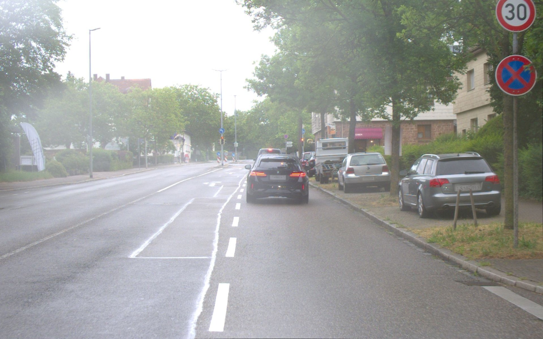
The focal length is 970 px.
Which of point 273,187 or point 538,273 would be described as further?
point 273,187

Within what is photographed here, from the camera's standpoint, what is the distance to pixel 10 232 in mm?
18588

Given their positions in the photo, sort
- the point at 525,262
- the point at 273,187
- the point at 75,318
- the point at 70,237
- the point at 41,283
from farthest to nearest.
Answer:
1. the point at 273,187
2. the point at 70,237
3. the point at 525,262
4. the point at 41,283
5. the point at 75,318

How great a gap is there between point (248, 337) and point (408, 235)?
1098cm

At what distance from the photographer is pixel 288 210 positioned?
2536cm

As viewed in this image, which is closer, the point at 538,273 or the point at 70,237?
the point at 538,273

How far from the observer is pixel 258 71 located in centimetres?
5377

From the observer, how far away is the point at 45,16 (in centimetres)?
5211

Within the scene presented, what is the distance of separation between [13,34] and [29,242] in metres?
39.2

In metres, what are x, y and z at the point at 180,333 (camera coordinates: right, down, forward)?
(-0.75, 1.39, 8.09)

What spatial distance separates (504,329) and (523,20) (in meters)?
6.56

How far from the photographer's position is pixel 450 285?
11.6m

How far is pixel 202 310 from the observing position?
9351 mm

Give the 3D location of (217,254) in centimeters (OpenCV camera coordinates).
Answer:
(-78, 132, 1450)

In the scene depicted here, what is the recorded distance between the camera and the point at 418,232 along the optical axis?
18.1 metres

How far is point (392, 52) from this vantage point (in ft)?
91.0

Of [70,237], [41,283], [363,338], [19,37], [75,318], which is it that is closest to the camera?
[363,338]

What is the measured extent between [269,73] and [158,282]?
42.4 meters

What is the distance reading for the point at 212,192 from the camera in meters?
28.7

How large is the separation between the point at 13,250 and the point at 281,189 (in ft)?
46.4

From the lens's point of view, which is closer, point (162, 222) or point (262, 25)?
point (162, 222)

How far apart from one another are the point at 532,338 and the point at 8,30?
5003 centimetres

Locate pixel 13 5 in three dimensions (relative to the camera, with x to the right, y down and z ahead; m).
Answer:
(-14.12, -8.79, 53.38)
